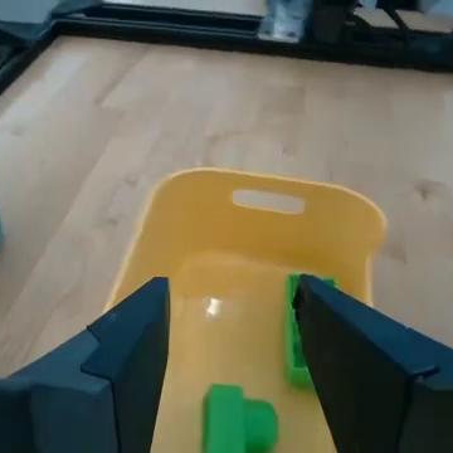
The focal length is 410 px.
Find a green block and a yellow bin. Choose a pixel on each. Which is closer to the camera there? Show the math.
Green block: at (240, 422), depth ≈ 20.9 cm
Yellow bin: at (238, 228), depth ≈ 29.3 cm
Comparison: 20.9 < 29.3
Closer to the camera: green block
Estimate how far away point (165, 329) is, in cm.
9.7
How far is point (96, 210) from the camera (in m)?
0.354
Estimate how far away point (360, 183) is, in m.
0.372
